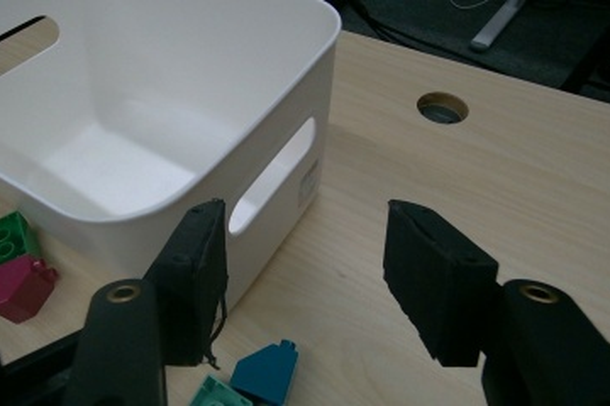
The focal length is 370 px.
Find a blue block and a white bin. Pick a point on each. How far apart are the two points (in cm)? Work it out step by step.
Blue block: pixel (263, 374), depth: about 20.5 cm
White bin: pixel (161, 115), depth: about 37.7 cm
Offset in the image plane: about 21.5 cm
Depth offset = 37.7 - 20.5 = 17.2 cm
Total distance = sqrt(offset in the image plane^2 + depth offset^2) = sqrt(21.5^2 + 17.2^2) = 27.5 cm
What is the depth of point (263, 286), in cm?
26.7
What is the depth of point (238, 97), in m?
0.312
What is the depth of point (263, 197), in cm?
30.8
